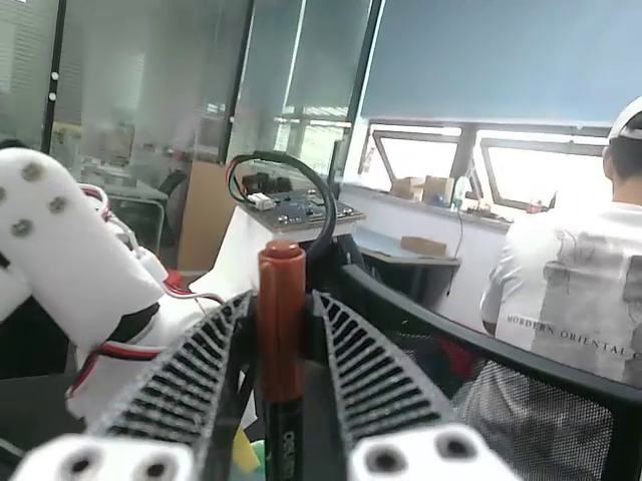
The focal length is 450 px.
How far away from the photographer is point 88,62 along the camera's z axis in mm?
2348

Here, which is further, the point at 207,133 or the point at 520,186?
the point at 207,133

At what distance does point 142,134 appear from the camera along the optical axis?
2539 millimetres

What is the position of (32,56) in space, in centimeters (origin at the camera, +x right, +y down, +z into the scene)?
(-137.6, -86.1, 222.0)

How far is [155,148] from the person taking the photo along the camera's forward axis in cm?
258.4

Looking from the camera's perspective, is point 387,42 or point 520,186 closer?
point 520,186

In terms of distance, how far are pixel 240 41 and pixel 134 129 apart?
82.5 centimetres

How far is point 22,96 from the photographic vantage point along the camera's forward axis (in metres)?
2.225

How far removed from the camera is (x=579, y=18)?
1.957 metres

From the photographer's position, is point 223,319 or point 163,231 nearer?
point 223,319

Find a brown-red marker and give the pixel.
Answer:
(281, 332)

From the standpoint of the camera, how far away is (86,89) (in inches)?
93.06

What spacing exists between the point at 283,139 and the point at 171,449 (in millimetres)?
2956

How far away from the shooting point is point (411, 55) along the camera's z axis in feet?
8.539

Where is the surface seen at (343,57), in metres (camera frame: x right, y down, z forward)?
(0.185, -1.153, 2.995)

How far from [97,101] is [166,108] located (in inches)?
13.76

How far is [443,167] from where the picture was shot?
2398 mm

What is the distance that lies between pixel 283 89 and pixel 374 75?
58.0cm
